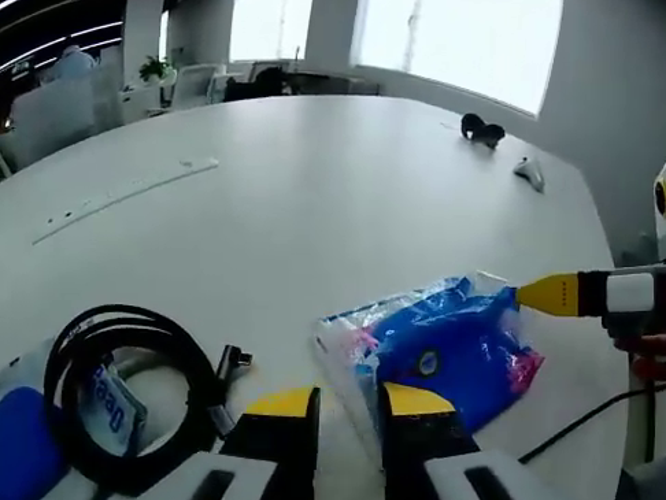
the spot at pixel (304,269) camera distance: 0.23 meters
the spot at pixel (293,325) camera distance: 0.18 meters
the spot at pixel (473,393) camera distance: 0.14 meters
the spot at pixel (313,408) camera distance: 0.09 meters
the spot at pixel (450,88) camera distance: 1.89 meters
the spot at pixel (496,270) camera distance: 0.26 meters
